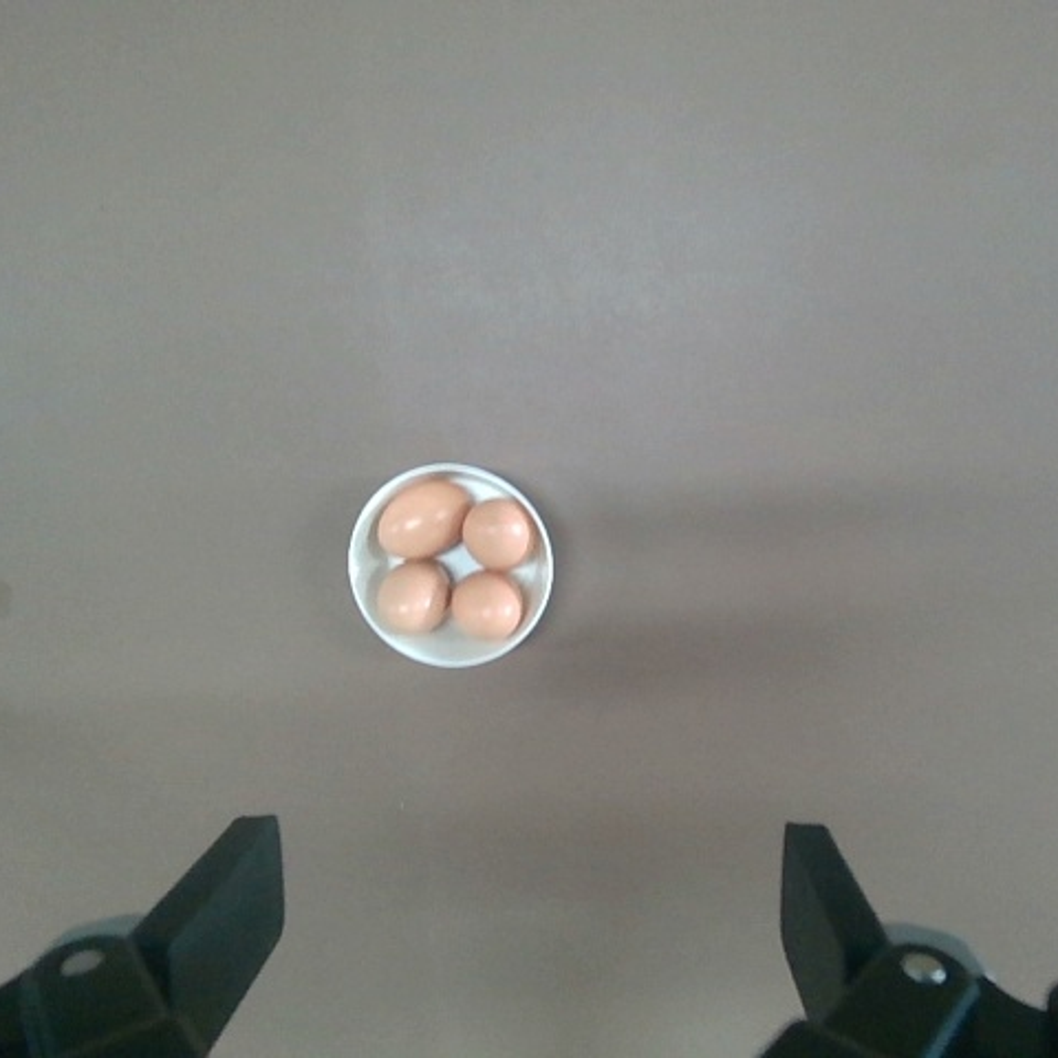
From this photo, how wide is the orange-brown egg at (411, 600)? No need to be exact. 4 cm
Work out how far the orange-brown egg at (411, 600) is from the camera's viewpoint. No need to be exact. 49 cm
